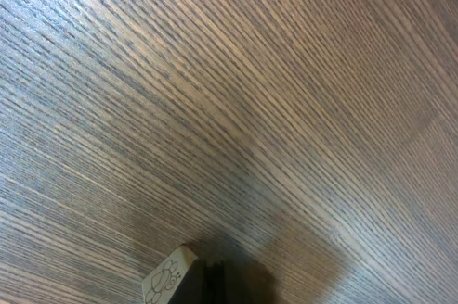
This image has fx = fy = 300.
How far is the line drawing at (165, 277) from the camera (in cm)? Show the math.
Physical span ~ 2.4 cm
Edge pixels: (145, 302), (177, 264)
Span in pixels = sqrt((177 - 145)**2 + (302 - 264)**2) = 50 px
Depth = focal length * physical span / span in pixels = 300 * 2.4 / 50 = 14.4 cm
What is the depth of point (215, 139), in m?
0.145
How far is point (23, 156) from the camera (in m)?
0.123
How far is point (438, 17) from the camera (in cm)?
16.1
